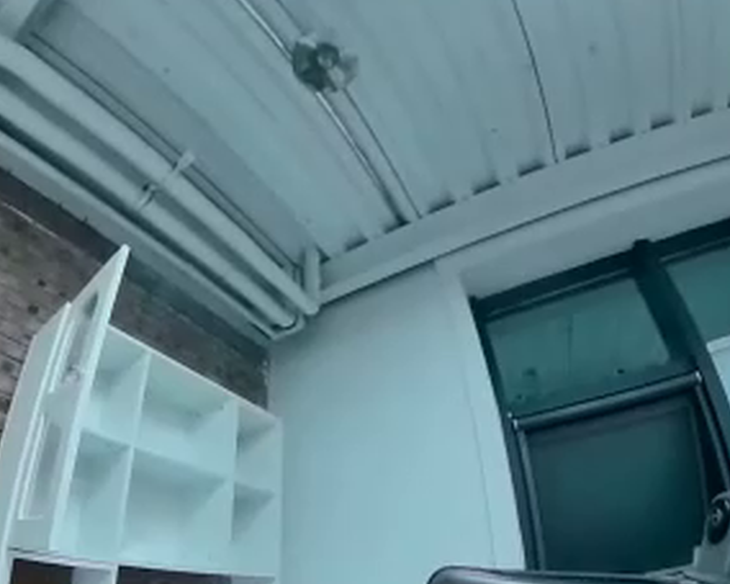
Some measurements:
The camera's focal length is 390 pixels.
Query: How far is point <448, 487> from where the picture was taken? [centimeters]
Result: roughly 137.8 cm
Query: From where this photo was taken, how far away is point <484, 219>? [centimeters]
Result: roughly 197.1 cm
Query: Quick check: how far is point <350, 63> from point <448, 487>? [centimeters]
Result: roughly 144.8 cm
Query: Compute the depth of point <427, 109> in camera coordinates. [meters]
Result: roughly 1.697 m
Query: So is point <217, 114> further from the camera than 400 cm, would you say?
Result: nope
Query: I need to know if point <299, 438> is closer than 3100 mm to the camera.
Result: yep
